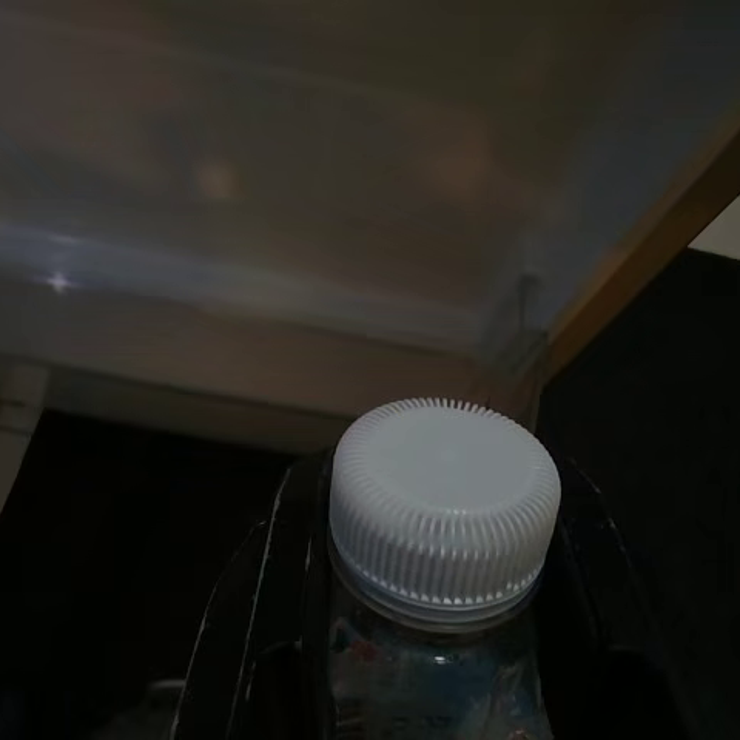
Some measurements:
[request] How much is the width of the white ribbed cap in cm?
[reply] 2.6
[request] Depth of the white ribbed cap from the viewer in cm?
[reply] 6.9
